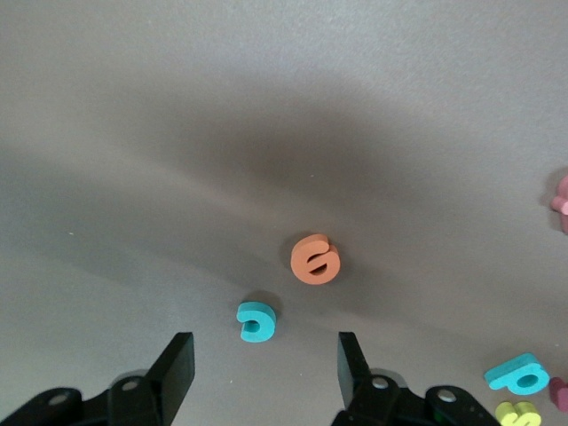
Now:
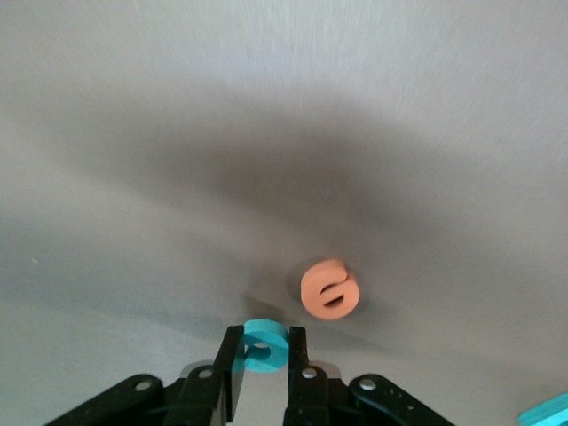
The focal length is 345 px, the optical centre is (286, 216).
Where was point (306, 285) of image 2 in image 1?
[295, 255]
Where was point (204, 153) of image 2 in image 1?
[207, 143]
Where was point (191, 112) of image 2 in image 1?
[195, 108]
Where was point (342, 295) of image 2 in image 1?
[325, 264]
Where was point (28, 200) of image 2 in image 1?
[65, 182]
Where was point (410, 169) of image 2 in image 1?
[382, 155]
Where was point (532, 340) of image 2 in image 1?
[496, 306]
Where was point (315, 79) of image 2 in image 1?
[298, 80]
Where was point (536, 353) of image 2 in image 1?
[500, 317]
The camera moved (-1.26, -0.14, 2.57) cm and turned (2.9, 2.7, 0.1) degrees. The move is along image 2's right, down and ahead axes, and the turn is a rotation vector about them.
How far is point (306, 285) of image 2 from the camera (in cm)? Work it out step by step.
Match in image 1: (295, 255)
Lens distortion: small
With the camera's turn undone = (295, 255) rotated by (-2.9, -2.7, -0.1) degrees = (279, 273)
Parallax in x = 279 − 306 = -27 px
Pixels from centre = 279 − 286 = -7 px
Depth = (focal length × move right − pixels from centre × move ahead) ÷ parallax = (345 × (-1.26) − (-7) × 2.57) ÷ (-27) = (-434.7 − (-17.99)) ÷ (-27) = -416.71 ÷ (-27) = 15.4 cm
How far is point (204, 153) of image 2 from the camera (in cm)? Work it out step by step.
Match in image 1: (207, 143)
Lens distortion: small
With the camera's turn undone = (207, 143) rotated by (-2.9, -2.7, -0.1) degrees = (190, 160)
Parallax in x = 190 − 204 = -14 px
Pixels from centre = 190 − 286 = -96 px
Depth = (focal length × move right − pixels from centre × move ahead) ÷ parallax = (345 × (-1.26) − (-96) × 2.57) ÷ (-14) = (-434.7 − (-246.72)) ÷ (-14) = -187.98 ÷ (-14) = 13.4 cm
